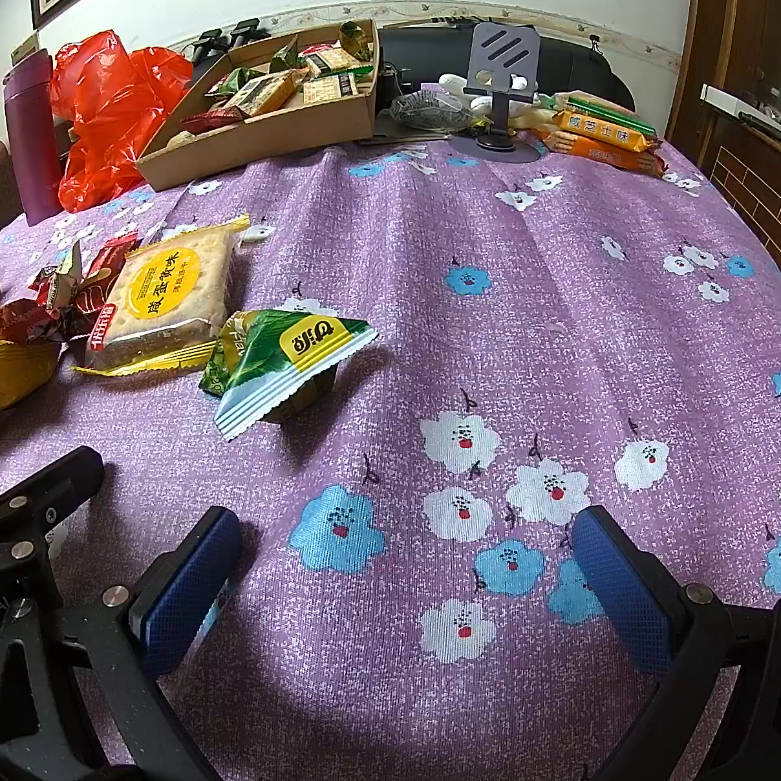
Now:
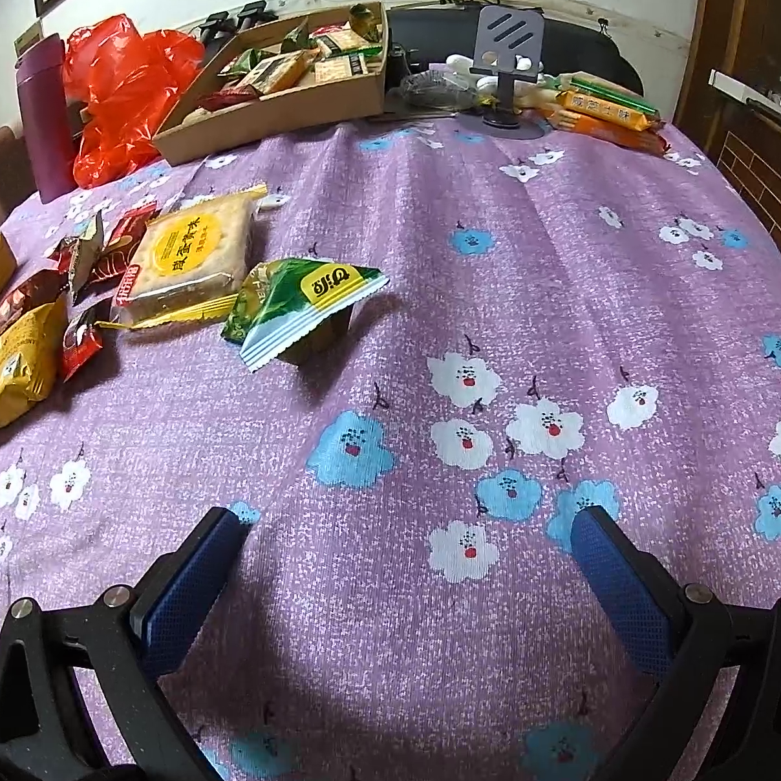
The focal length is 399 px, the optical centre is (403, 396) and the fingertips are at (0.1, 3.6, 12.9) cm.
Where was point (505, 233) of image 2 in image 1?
[502, 272]
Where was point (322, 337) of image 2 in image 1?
[305, 397]
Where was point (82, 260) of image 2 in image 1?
[59, 295]
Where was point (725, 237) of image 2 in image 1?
[730, 265]
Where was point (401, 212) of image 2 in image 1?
[392, 249]
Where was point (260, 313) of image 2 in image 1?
[236, 372]
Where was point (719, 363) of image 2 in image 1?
[729, 405]
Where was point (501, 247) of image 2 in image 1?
[498, 288]
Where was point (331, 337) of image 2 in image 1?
[316, 395]
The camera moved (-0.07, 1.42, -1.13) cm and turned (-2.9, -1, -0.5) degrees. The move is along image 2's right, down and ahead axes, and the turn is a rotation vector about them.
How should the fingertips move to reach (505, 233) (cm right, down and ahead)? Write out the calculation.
Same point in image 1: (502, 272)
Lens distortion: too large to triangulate
Depth by eye: about 19.0 cm
Right of the camera: about 5.3 cm
Down from the camera: about -8.5 cm
Offset = (right, down, depth) - fingertips = (5.3, -8.5, 19.0) - (0.1, 3.6, 12.9) = (5.2, -12.1, 6.1) cm
Between the fingers? no
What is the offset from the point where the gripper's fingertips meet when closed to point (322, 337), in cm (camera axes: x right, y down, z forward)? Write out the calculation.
Same point in image 1: (305, 397)
Lens distortion: small
With the camera's turn undone = (305, 397) rotated by (2.9, 1, 0.5) degrees = (312, 376)
Parallax in y = 376 - 337 = 39 px
Pixels from centre = 376 - 396 = -20 px
Depth = (focal length * move down - pixels from centre * move ahead) / parallax = (399 * 1.42 - (-20) * (-1.13)) / 39 = (566.58 - 22.6) / 39 = 543.98 / 39 = 13.9 cm
Right of the camera = (x - centre x) * depth / focal length = (322 - 403) * 13.9 / 399 = -2.8 cm
Down from the camera = (y - centre y) * depth / focal length = (337 - 396) * 13.9 / 399 = -2.1 cm
Offset = (right, down, depth) - fingertips = (-2.8, -2.1, 13.9) - (0.1, 3.6, 12.9) = (-2.9, -5.7, 1.0) cm
Between the fingers? no
